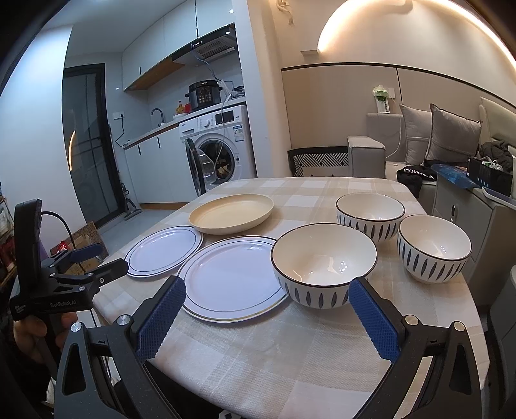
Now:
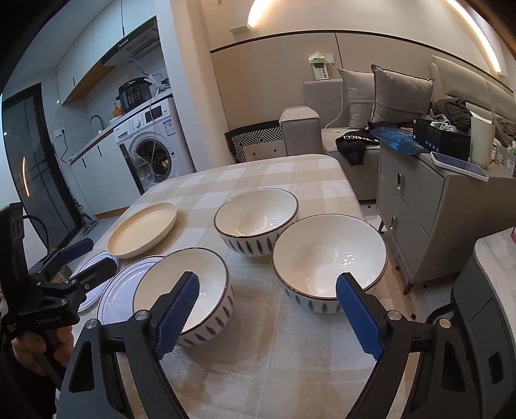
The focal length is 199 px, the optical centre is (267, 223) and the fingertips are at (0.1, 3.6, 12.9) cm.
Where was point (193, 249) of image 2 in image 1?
[330, 225]
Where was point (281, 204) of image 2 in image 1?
[384, 206]
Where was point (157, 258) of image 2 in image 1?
[259, 237]
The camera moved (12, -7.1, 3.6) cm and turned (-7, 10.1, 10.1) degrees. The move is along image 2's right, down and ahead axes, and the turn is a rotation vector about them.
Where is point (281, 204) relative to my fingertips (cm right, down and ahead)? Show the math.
In image 1: (384, 206)
Lens distortion: too large to triangulate
Depth by eye ≈ 29.1 cm
Right of the camera = (x - centre x) × depth / focal length = (281 - 267) × 29.1 / 199 = 2.0 cm
Down from the camera = (y - centre y) × depth / focal length = (204 - 223) × 29.1 / 199 = -2.8 cm
From the fingertips = (right, down, depth) - fingertips = (2.0, -2.8, 29.1) - (0.1, 3.6, 12.9) = (1.9, -6.4, 16.2) cm
Would the fingertips close on that exact spot? no
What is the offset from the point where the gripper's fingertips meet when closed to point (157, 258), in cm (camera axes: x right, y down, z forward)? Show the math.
In image 1: (259, 237)
Lens distortion: too large to triangulate
Depth by eye ≈ 30.8 cm
Right of the camera ≈ -19.4 cm
Down from the camera ≈ 6.3 cm
From the fingertips = (right, down, depth) - fingertips = (-19.4, 6.3, 30.8) - (0.1, 3.6, 12.9) = (-19.5, 2.7, 17.9) cm
Would the fingertips close on that exact spot? no
